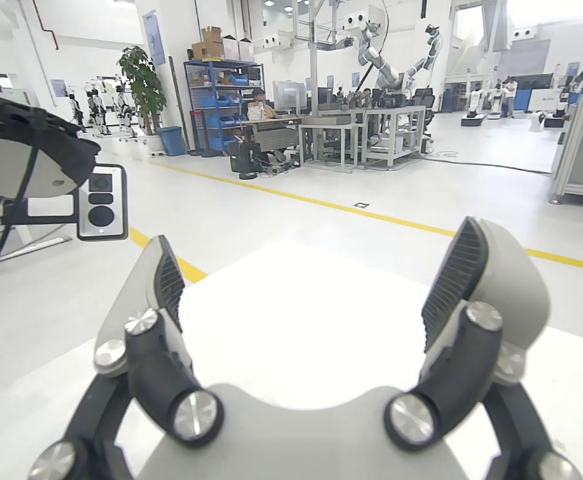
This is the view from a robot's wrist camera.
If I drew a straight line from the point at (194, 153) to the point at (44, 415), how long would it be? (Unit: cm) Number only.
532.9

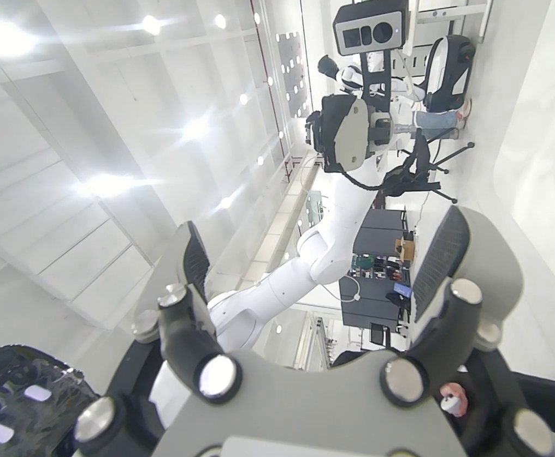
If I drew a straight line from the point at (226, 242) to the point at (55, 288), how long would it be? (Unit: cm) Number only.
243.8

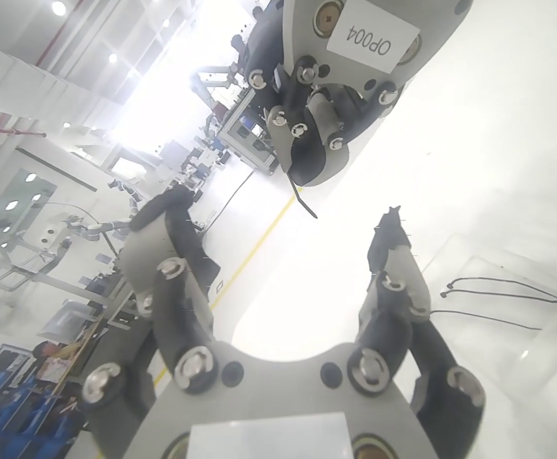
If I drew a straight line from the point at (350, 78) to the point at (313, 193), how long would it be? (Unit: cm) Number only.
189.8

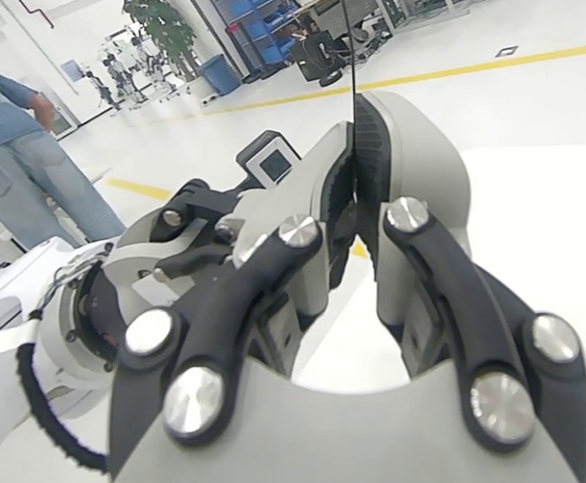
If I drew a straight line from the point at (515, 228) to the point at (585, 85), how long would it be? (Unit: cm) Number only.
169.0

